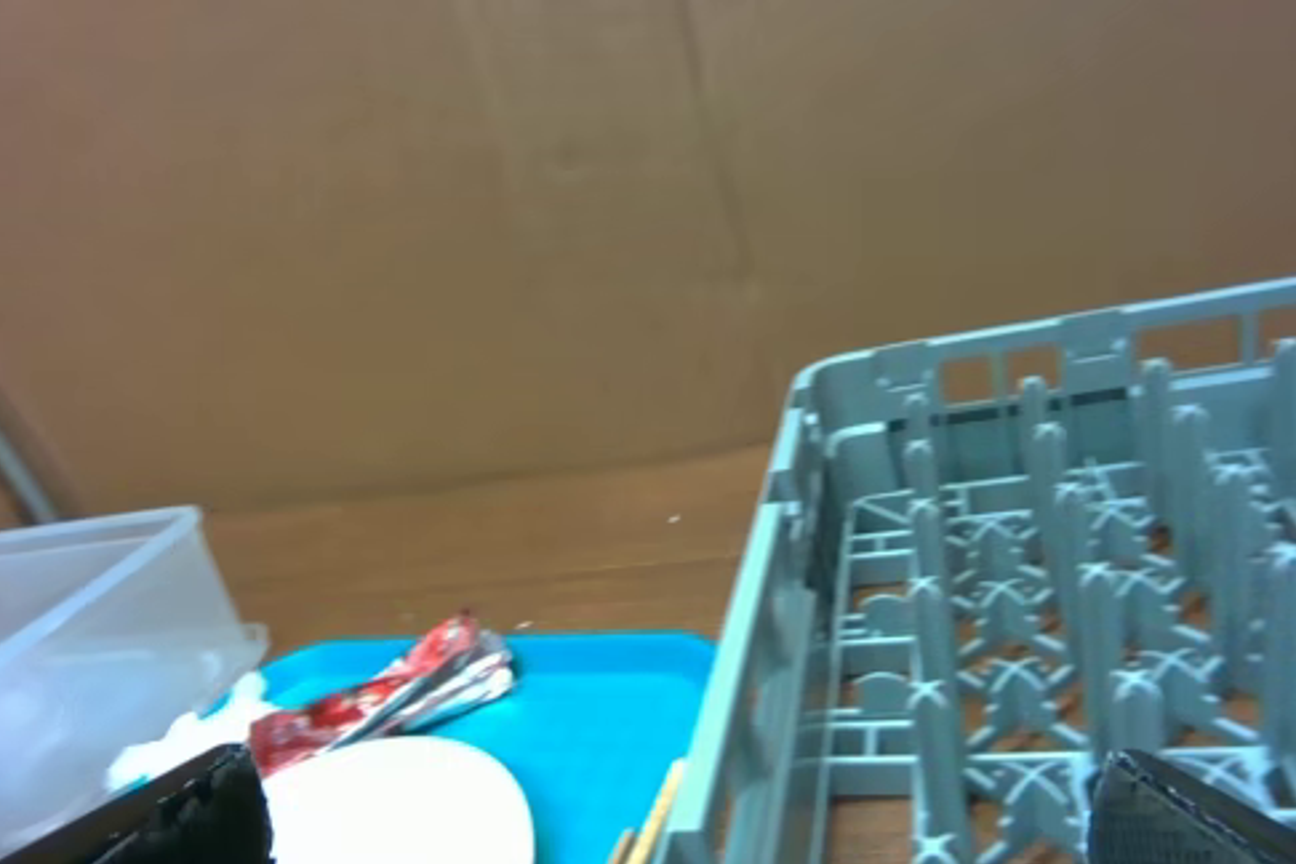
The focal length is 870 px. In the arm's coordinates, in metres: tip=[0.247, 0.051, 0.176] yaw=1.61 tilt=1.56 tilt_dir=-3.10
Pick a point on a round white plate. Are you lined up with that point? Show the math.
Round white plate: pixel (401, 812)
Spot straight below the gripper: below the picture
Offset right in the picture ≈ -0.166 m
Offset up in the picture ≈ 0.199 m
Picture right, in the arm's axes = (cos(yaw), sin(yaw)) = (cos(1.61), sin(1.61)) = (-0.039, 0.999)
Picture up, in the arm's axes = (-sin(yaw), cos(yaw)) = (-0.999, -0.039)
Move = offset right × picture right + offset up × picture up = -0.166 × (-0.039, 0.999) + 0.199 × (-0.999, -0.039) = (-0.192, -0.174) m
Target = tip + move = (0.247, 0.051) + (-0.192, -0.174) = (0.055, -0.123) m
Distance to move = √((-0.192)² + (-0.174)²) = 0.259 m
Lined up (within 0.02 m)? 0.259 ≥ 0.02, so no
